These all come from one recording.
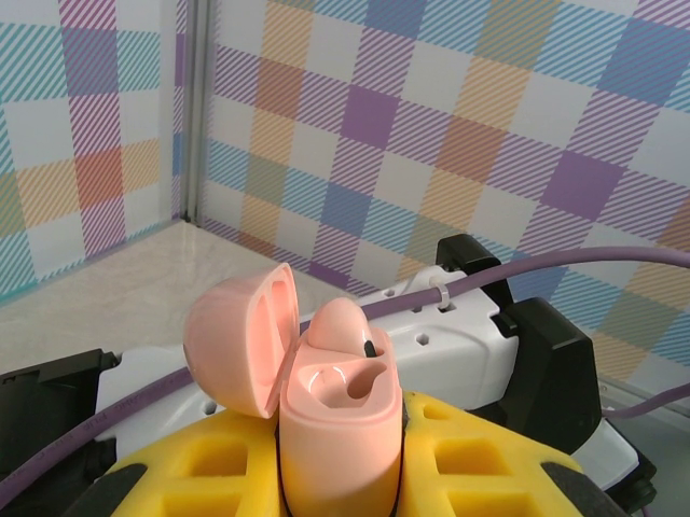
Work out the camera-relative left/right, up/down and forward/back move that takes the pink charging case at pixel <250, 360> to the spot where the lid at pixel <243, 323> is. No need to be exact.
1 millimeter left, 6 millimeters up, 0 millimeters back

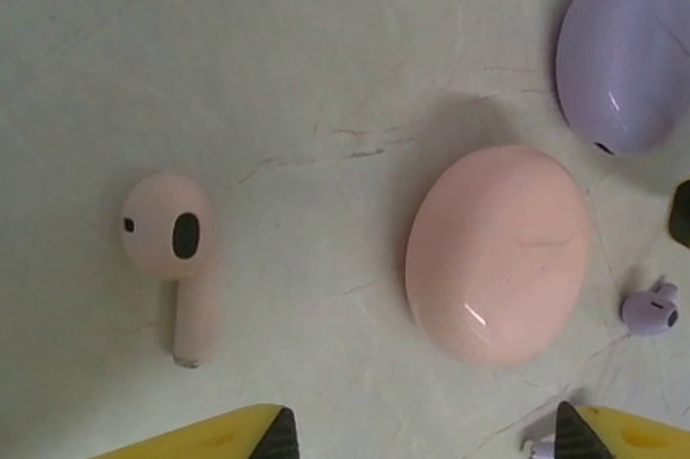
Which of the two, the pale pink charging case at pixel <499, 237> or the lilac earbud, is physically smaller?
the lilac earbud

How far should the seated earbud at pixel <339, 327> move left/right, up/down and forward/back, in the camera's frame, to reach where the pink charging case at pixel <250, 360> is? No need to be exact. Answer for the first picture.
13 millimeters left, 2 millimeters down, 20 millimeters back

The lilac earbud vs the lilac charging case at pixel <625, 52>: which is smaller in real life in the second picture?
the lilac earbud

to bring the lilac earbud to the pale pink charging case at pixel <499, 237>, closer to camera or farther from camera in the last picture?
closer

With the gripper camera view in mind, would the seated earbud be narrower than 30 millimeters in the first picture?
yes

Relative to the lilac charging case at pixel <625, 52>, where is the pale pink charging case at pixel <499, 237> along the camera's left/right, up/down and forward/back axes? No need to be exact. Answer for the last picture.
32 millimeters left, 42 millimeters down, 20 millimeters back

